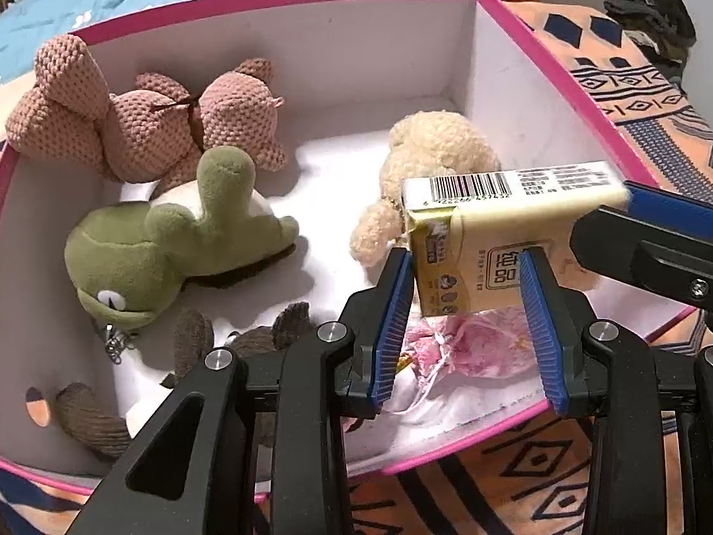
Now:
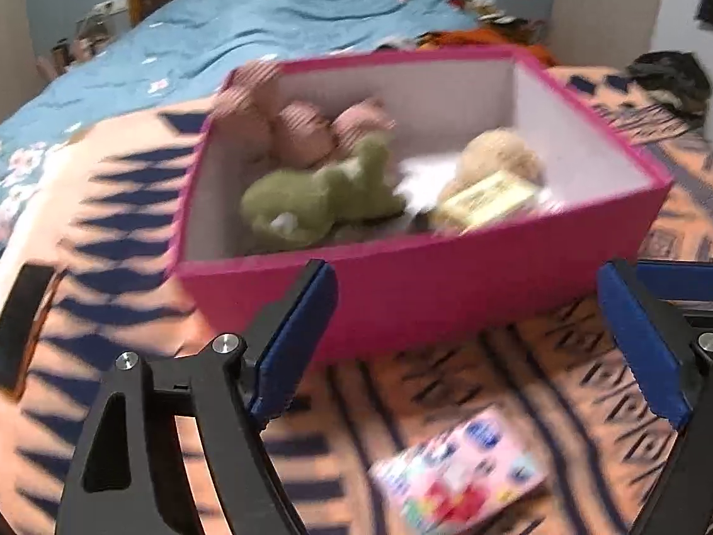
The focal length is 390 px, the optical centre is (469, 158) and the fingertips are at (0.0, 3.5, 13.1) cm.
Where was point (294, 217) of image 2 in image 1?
[121, 290]
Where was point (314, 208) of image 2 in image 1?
[146, 275]
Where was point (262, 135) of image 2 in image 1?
[84, 142]
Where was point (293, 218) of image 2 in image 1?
[121, 291]
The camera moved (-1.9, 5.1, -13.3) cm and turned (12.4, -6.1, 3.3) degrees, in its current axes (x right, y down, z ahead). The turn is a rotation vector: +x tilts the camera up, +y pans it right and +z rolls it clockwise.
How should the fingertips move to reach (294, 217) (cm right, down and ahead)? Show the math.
Match in image 1: (121, 290)
Lens distortion: too large to triangulate
Depth by eye: about 24.7 cm
Right of the camera: about -12.0 cm
Down from the camera: about 4.1 cm
From the fingertips = (right, down, depth) - fingertips = (-12.0, 4.1, 24.7) - (0.0, 3.5, 13.1) = (-12.0, 0.6, 11.6) cm
Is that point where the fingertips would close? no
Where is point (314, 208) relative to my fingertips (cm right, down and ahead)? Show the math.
Match in image 1: (146, 275)
Lens distortion: too large to triangulate
Depth by eye: about 25.6 cm
Right of the camera: about -10.8 cm
Down from the camera: about 3.5 cm
From the fingertips = (right, down, depth) - fingertips = (-10.8, 3.5, 25.6) - (0.0, 3.5, 13.1) = (-10.8, 0.0, 12.5) cm
Is that point where the fingertips would close? no
